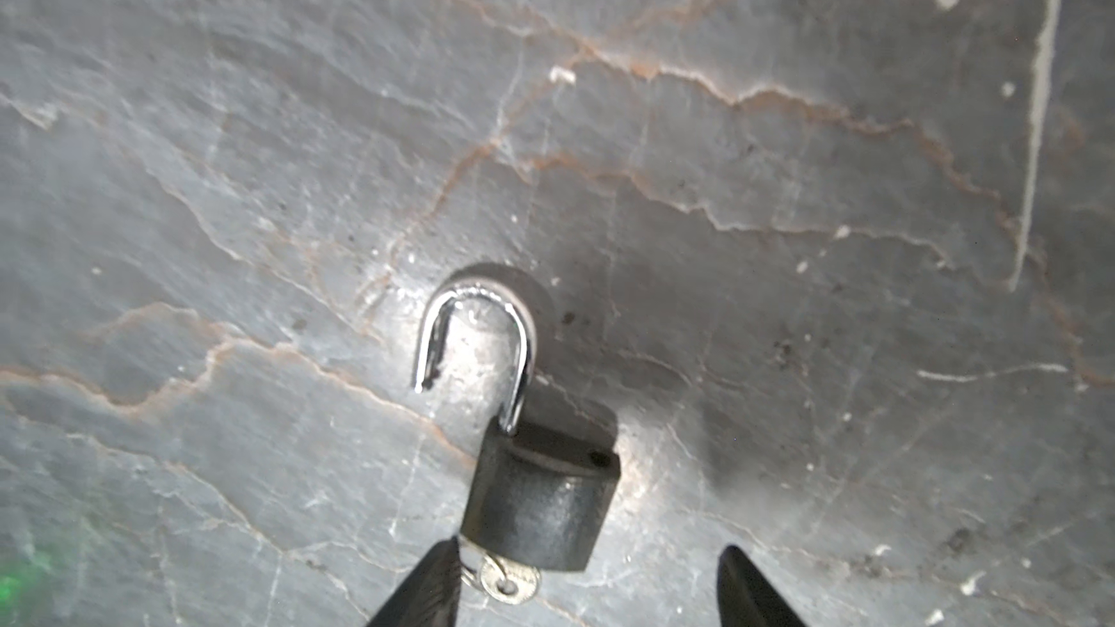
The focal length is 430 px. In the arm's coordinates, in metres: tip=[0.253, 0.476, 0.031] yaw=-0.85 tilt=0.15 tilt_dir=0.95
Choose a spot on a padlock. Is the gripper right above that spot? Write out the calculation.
Padlock: at (541, 505)
Where the gripper would land: (584, 546)
Gap right in the picture ~ -0.009 m
Gap up in the picture ~ 0.011 m
Picture right, in the arm's axes = (cos(yaw), sin(yaw)) = (cos(-0.85), sin(-0.85)) = (0.660, -0.751)
Picture up, in the arm's axes = (-sin(yaw), cos(yaw)) = (0.751, 0.660)
Move = gap right * picture right + gap up * picture up = -0.009 * (0.660, -0.751) + 0.011 * (0.751, 0.660) = (0.002, 0.014) m
Target = tip + move = (0.253, 0.476) + (0.002, 0.014) = (0.255, 0.490) m
Distance to move = sqrt(0.002**2 + 0.014**2) = 0.014 m
Lined up (within 0.02 m)? 0.014 < 0.02, so yes
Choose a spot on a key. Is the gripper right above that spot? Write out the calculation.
Key: at (509, 582)
Where the gripper would land: (584, 546)
Gap right in the picture ~ -0.021 m
Gap up in the picture ~ -0.025 m
Picture right, in the arm's axes = (cos(yaw), sin(yaw)) = (cos(-0.85), sin(-0.85)) = (0.660, -0.751)
Picture up, in the arm's axes = (-sin(yaw), cos(yaw)) = (0.751, 0.660)
Move = gap right * picture right + gap up * picture up = -0.021 * (0.660, -0.751) + (-0.025) * (0.751, 0.660) = (-0.033, -0.001) m
Target = tip + move = (0.253, 0.476) + (-0.033, -0.001) = (0.220, 0.475) m
Distance to move = sqrt((-0.033)**2 + (-0.001)**2) = 0.033 m
Lined up (within 0.02 m)? 0.033 >= 0.02, so no
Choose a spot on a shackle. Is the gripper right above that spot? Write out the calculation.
Shackle: at (475, 333)
Where the gripper would land: (584, 546)
Gap right in the picture ~ -0.024 m
Gap up in the picture ~ 0.044 m
Picture right, in the arm's axes = (cos(yaw), sin(yaw)) = (cos(-0.85), sin(-0.85)) = (0.660, -0.751)
Picture up, in the arm's axes = (-sin(yaw), cos(yaw)) = (0.751, 0.660)
Move = gap right * picture right + gap up * picture up = -0.024 * (0.660, -0.751) + 0.044 * (0.751, 0.660) = (0.017, 0.047) m
Target = tip + move = (0.253, 0.476) + (0.017, 0.047) = (0.270, 0.523) m
Distance to move = sqrt(0.017**2 + 0.047**2) = 0.050 m
Lined up (within 0.02 m)? 0.050 >= 0.02, so no
